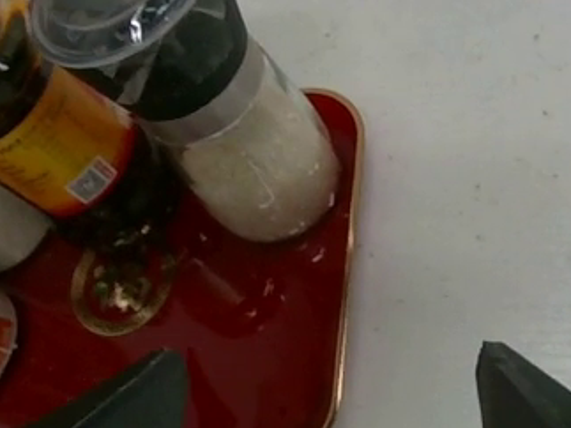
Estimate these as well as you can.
Question: Looking at this photo, what's the depth of the surface at 181,172? Tell me briefly.
Answer: Somewhere near 28 cm.

Question: Please determine how far apart the surface at 250,351 and the surface at 172,305 are. Tell me briefly.
Answer: That's roughly 5 cm.

Question: What's the depth to the surface at 395,405? Tell me briefly.
Answer: Approximately 26 cm.

Question: which is deeper the surface at 306,115 or the surface at 306,87
Tell me briefly.
Answer: The surface at 306,87 is farther.

